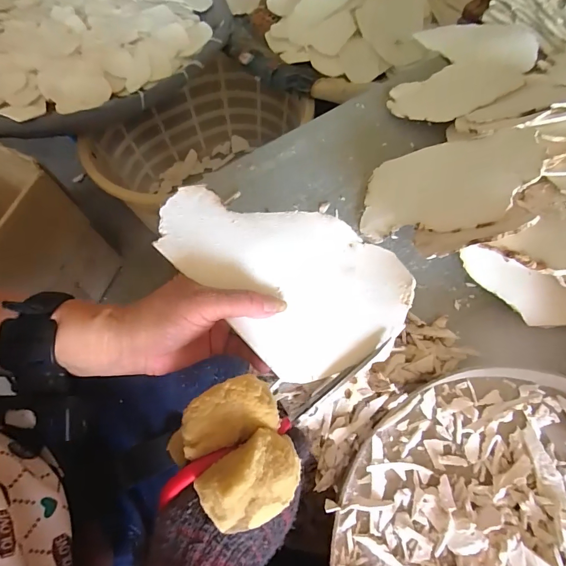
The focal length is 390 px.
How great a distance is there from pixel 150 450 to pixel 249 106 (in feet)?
3.642

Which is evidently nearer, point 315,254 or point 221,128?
point 315,254

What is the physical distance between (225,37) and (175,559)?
1171mm

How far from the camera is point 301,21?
3.278ft

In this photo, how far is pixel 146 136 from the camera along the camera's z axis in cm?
115.8

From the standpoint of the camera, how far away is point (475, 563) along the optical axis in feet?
0.971

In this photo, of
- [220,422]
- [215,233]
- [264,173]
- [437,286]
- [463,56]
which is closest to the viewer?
[220,422]

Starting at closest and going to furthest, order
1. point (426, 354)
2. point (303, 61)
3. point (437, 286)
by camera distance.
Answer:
point (426, 354) < point (437, 286) < point (303, 61)

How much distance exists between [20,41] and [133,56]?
0.366 metres

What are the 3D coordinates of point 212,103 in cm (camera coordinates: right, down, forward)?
(-21.8, -55.3, 118.4)

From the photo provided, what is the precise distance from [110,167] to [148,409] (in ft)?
3.028

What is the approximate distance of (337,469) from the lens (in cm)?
34.1

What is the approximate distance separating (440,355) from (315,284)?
169mm

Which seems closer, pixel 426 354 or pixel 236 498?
pixel 236 498

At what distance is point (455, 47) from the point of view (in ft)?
1.970

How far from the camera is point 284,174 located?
20.14 inches

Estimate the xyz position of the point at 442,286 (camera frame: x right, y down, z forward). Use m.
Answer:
(0.174, 0.004, 0.421)

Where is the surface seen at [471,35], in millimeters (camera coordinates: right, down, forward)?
(296, -390, 606)

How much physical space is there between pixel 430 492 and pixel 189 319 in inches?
9.81

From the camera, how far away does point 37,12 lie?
112.6 centimetres

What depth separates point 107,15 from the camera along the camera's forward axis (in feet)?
3.514

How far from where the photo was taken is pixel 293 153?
0.522m
